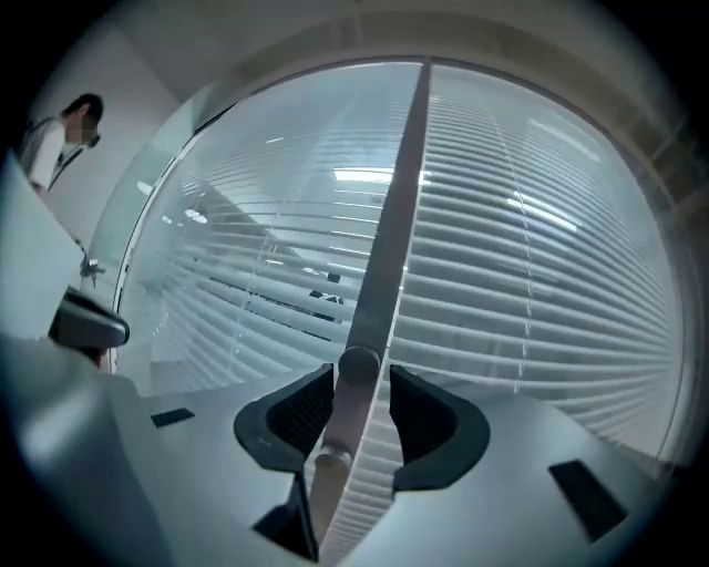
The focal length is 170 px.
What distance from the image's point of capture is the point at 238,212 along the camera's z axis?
24.7cm

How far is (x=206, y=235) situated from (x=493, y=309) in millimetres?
444

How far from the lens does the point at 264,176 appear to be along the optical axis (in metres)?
0.25

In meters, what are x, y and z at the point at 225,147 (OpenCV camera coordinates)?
(-0.397, -0.407, 0.352)

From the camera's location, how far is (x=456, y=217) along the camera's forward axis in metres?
0.15

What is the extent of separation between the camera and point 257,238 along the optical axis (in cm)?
21.4

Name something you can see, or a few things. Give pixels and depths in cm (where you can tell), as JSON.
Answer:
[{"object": "post", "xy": [399, 188], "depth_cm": 16.7}, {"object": "small round knob", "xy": [357, 362], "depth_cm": 11.5}, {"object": "person", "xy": [57, 138]}]

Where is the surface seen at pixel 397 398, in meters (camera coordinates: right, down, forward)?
(0.026, 0.073, 0.090)

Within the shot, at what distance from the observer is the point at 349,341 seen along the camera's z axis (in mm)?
136

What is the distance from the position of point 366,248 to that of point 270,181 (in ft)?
0.71

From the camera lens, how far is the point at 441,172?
0.17 metres

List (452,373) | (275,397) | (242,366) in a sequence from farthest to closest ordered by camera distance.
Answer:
(242,366)
(452,373)
(275,397)

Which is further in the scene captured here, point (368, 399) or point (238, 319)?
point (238, 319)

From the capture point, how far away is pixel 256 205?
23.7 cm

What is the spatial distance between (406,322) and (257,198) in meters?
0.29

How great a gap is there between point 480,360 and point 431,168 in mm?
213

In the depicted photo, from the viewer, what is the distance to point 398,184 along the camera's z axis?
16.9cm

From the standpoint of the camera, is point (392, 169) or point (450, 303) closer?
point (450, 303)
